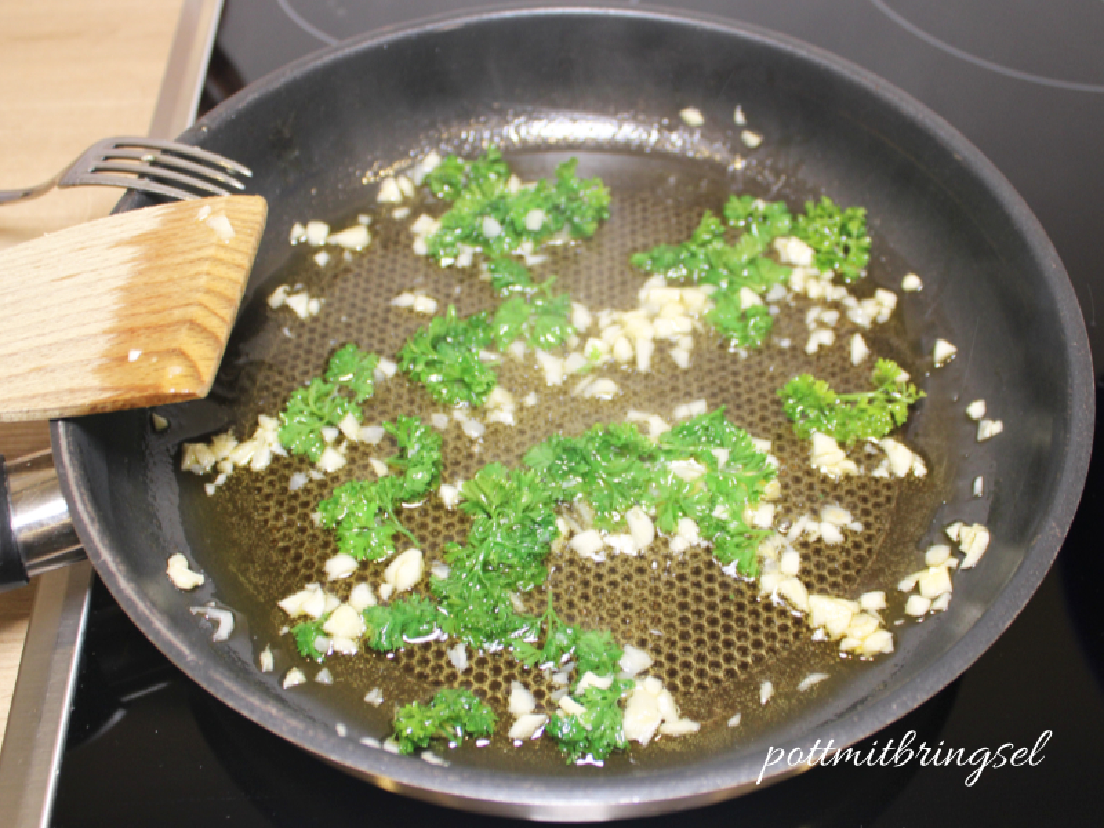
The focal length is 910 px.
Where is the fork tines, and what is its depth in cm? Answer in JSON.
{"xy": [156, 169], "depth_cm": 27.9}
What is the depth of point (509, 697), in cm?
25.4
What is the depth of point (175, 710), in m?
0.26
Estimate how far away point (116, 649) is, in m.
0.26
